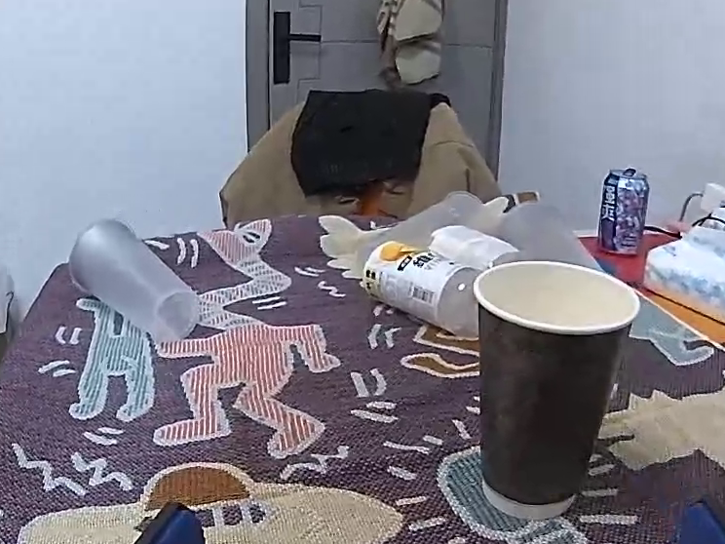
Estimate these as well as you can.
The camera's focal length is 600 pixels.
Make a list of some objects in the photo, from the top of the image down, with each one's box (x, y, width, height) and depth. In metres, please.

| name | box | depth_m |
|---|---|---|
| blue soda can | [598, 168, 52, 87] | 0.776 |
| clear plastic cup | [69, 219, 132, 122] | 0.531 |
| clear plastic bottle | [362, 241, 117, 98] | 0.541 |
| brown paper cup | [474, 261, 165, 259] | 0.281 |

